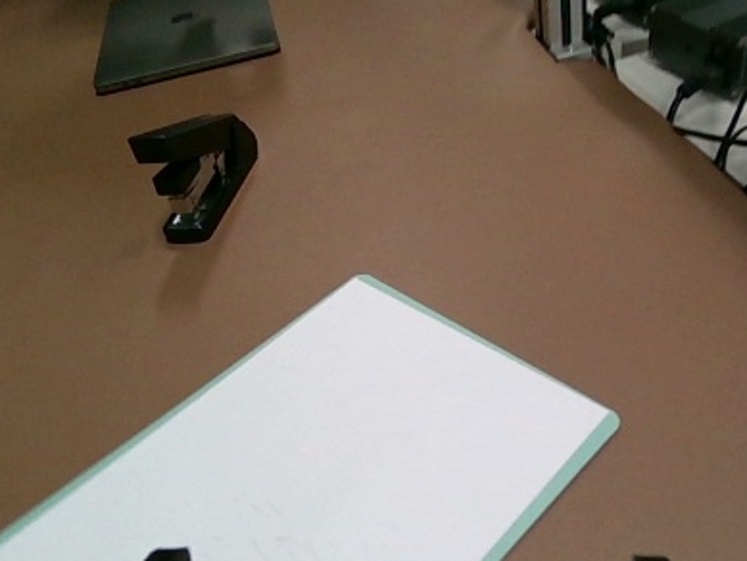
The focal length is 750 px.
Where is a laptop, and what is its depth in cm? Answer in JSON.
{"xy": [175, 29], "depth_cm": 92.5}
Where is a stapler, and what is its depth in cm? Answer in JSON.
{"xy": [208, 152], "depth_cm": 59.9}
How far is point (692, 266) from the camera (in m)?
0.497
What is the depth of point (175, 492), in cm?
40.6
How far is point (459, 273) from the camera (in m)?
0.520
